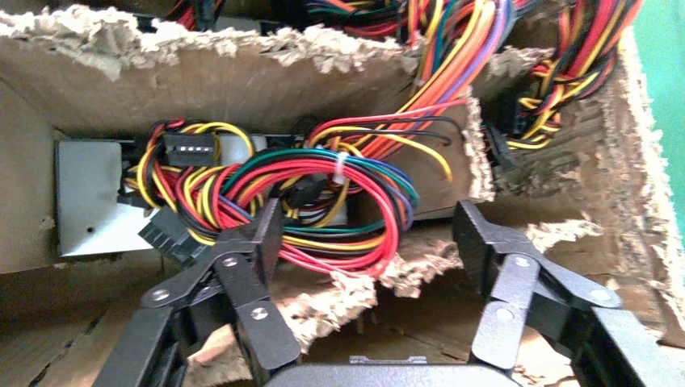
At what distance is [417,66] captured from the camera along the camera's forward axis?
0.167 m

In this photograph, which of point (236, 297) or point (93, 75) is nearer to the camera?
point (236, 297)

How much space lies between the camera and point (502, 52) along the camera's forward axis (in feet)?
0.591

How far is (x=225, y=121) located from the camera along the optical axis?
19.7cm

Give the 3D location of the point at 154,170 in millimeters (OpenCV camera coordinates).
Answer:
(-102, -14, 188)

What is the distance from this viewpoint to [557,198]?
8.08 inches

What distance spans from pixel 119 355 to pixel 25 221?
135 millimetres

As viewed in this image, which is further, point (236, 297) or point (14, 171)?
point (14, 171)

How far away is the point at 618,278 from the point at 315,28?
0.194 m

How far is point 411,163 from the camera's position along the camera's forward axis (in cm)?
18.6

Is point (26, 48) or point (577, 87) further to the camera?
point (577, 87)

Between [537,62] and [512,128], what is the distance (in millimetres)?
36

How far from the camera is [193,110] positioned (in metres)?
0.181

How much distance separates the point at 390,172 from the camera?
0.546ft

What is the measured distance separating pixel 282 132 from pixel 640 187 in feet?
0.644

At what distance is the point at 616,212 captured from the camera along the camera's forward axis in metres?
0.180

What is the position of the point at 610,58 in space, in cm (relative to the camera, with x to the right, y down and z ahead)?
(12.4, -6.5, 16.3)
